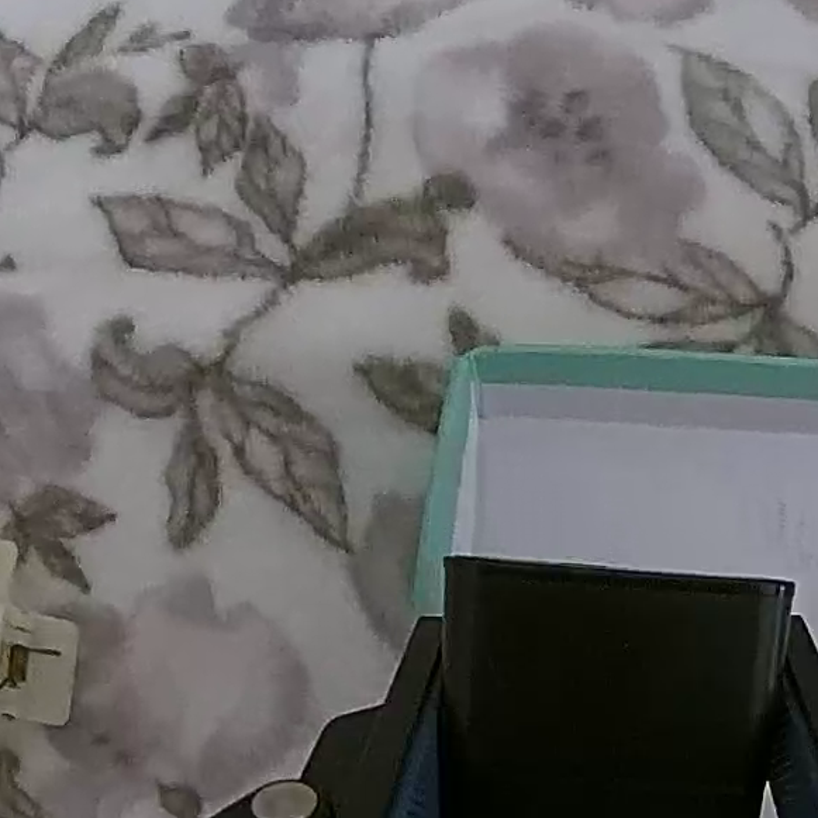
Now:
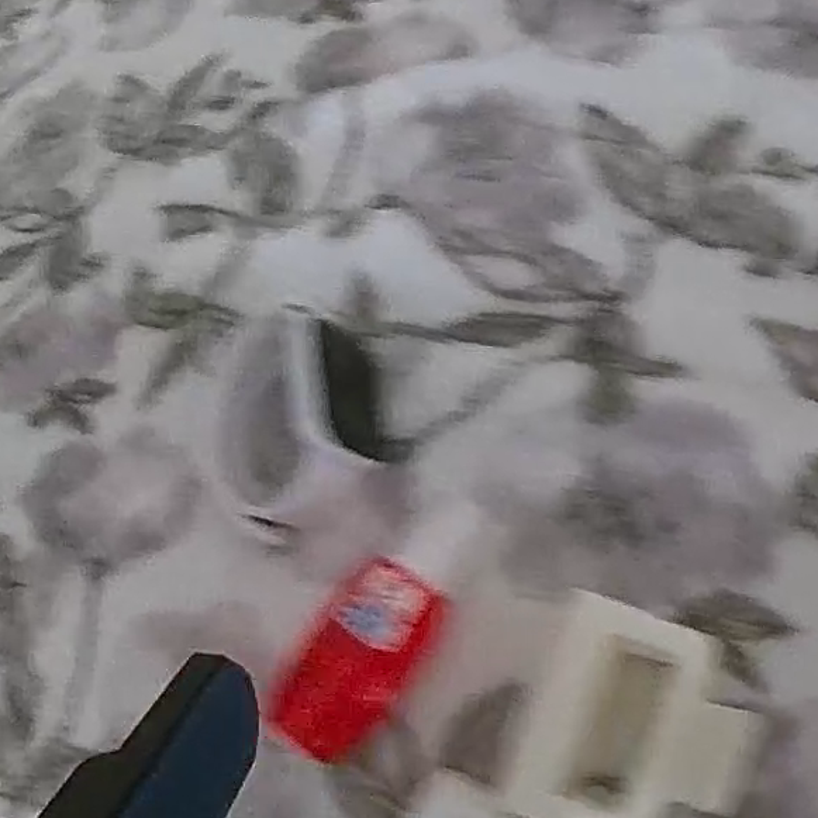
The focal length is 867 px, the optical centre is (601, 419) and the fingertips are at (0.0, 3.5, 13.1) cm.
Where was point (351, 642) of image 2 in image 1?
out of view
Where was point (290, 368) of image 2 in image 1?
out of view
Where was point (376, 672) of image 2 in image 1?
out of view
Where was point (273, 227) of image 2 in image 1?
out of view
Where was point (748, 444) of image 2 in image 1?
[50, 323]
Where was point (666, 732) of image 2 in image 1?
out of view
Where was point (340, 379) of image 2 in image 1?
out of view
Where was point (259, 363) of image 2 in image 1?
out of view
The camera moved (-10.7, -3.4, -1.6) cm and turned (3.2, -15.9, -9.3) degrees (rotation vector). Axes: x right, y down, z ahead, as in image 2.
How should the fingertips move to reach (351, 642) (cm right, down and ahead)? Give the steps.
Match in image 1: out of view, so can't triangulate
Depth by eye ≈ 19.5 cm
Right of the camera ≈ -5.9 cm
Down from the camera ≈ 5.3 cm
Offset = (right, down, depth) - fingertips = (-5.9, 5.3, 19.5) - (0.0, 3.5, 13.1) = (-5.9, 1.8, 6.4) cm
Would the fingertips close on that exact spot? no
